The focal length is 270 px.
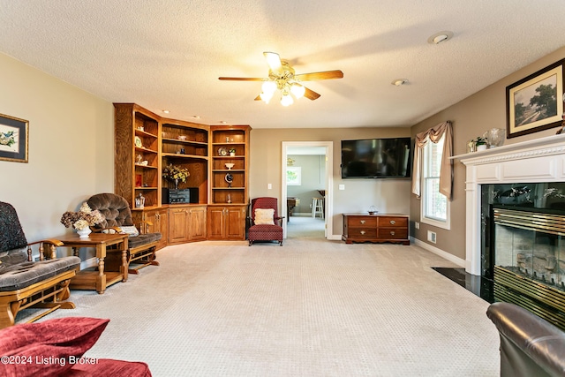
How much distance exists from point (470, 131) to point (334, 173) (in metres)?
2.77

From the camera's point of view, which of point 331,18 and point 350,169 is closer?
point 331,18

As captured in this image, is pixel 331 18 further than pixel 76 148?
No

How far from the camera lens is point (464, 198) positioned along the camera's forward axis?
3959 millimetres

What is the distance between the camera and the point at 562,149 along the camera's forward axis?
2.34 metres

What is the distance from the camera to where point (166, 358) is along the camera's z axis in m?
1.81

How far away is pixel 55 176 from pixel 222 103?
2.42 meters

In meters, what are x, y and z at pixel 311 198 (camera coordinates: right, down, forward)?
(1.20, 0.41, 11.13)

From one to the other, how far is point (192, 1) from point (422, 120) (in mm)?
4851

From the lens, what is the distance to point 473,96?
12.5 feet

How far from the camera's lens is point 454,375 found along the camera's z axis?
1.65 m

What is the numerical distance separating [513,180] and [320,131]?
3.80 meters

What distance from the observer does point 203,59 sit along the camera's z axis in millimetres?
2773

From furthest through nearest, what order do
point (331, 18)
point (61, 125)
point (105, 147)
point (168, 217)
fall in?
point (168, 217) > point (105, 147) > point (61, 125) > point (331, 18)

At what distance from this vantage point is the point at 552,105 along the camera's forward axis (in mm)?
2664

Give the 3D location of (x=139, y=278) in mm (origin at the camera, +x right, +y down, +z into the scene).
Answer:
(-1836, 1159, 3428)

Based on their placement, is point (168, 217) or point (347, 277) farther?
point (168, 217)

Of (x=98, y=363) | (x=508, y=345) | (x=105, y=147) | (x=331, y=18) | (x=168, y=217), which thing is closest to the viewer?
(x=98, y=363)

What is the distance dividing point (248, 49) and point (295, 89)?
1.93 feet

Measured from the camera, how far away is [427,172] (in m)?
5.23

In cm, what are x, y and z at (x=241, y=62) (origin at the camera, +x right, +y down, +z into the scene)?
(-44, -135, 284)

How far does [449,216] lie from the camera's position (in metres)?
4.33

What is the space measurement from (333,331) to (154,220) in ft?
13.0
